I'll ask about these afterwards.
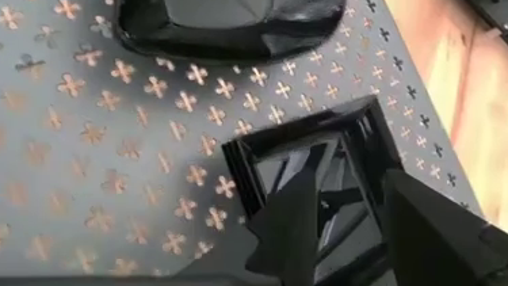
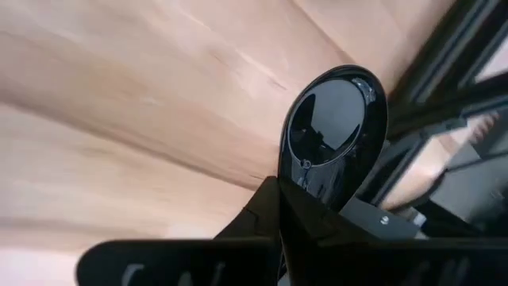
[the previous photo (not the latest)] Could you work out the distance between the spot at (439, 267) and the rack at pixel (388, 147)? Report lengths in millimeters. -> Just about 93 millimetres.
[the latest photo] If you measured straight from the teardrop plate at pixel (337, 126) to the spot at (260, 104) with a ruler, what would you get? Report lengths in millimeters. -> Around 78 millimetres, point to point.
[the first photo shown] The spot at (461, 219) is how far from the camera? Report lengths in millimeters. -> Roughly 74 millimetres.
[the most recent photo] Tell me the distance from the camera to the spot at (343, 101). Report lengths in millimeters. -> Its depth is about 127 millimetres.
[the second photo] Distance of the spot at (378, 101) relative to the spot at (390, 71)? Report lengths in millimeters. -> About 129 millimetres apart.
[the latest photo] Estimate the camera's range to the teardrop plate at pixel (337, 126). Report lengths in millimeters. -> About 130 millimetres.
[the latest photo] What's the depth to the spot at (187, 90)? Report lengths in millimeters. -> Depth: 169 millimetres.
